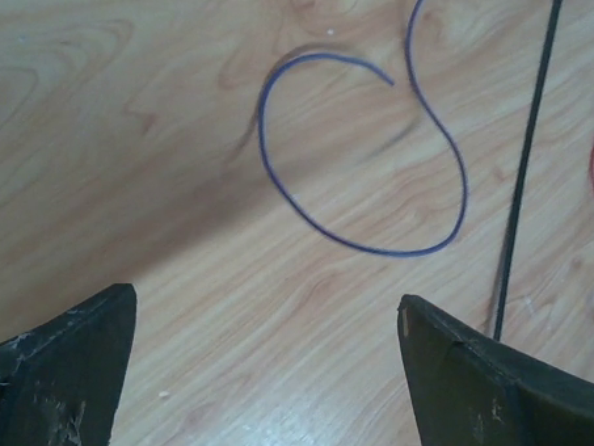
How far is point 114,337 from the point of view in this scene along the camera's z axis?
127 mm

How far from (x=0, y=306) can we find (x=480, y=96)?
0.689 feet

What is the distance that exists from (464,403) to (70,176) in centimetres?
11.5

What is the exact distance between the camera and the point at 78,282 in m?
0.142

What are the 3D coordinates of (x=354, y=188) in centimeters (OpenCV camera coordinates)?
(2.2, -1.3, 19.8)

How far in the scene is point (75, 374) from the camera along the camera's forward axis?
3.97 inches

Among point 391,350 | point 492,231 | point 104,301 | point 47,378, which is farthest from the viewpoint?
point 492,231

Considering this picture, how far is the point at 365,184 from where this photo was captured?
0.201 metres

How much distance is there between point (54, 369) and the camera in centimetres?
9.1

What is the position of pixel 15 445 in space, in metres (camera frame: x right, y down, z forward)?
(-0.044, 0.035, 0.077)

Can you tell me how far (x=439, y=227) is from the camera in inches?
8.88

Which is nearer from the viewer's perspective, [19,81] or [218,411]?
[19,81]

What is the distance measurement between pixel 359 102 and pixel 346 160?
23 mm

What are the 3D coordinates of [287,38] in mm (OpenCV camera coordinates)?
(-3, -64, 180)

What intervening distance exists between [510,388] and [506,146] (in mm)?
192

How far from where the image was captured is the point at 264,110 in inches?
6.89

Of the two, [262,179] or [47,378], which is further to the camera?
[262,179]

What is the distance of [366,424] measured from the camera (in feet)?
0.673

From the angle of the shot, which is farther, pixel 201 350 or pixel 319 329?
pixel 319 329

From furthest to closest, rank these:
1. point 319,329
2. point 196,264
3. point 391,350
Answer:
point 391,350
point 319,329
point 196,264

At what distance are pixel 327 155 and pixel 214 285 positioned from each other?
0.064m

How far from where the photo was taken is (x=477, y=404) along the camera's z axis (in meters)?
0.092

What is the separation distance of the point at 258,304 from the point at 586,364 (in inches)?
8.71
